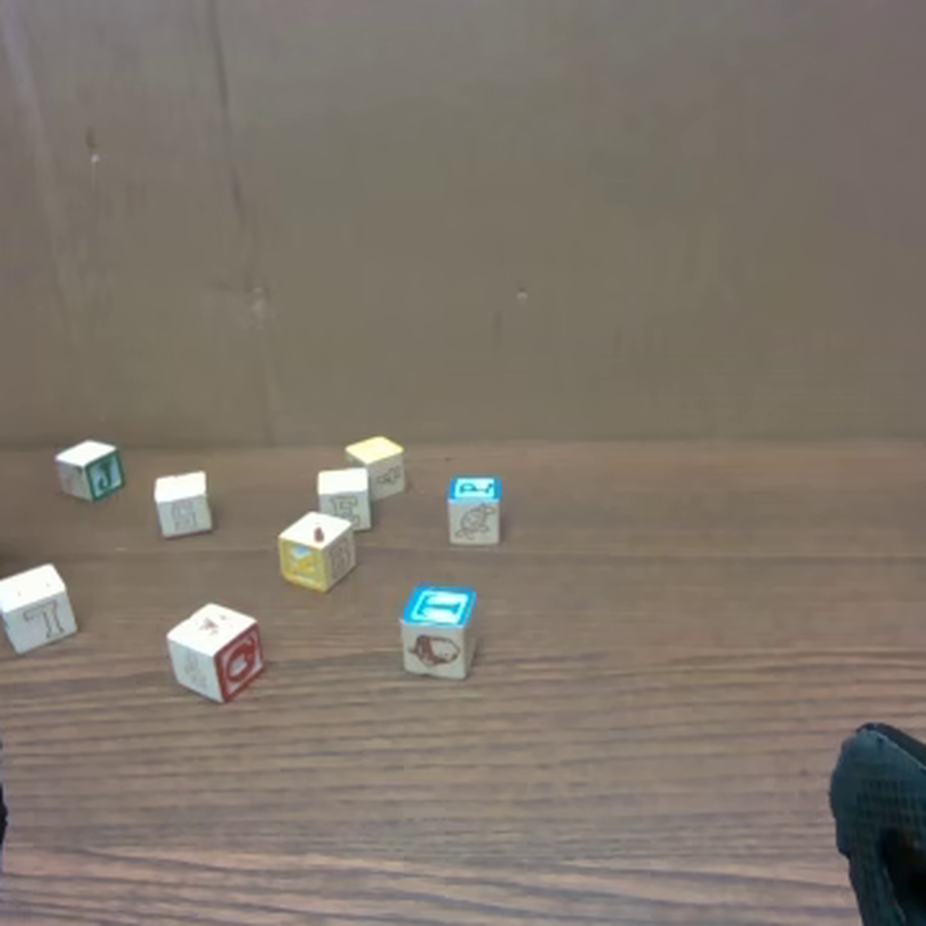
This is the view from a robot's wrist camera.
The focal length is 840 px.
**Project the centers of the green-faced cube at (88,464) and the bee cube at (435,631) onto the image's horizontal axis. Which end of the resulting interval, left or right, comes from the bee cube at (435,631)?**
Right.

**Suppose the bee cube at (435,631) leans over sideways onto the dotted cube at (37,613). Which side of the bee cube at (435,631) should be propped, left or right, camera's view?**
Left.

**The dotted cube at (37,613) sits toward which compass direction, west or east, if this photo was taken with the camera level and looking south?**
East.

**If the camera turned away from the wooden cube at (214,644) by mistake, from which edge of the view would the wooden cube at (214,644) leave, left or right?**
Left.

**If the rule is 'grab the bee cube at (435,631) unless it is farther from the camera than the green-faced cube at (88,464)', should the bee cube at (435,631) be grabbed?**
Yes.

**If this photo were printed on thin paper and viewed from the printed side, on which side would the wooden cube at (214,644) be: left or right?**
Left.

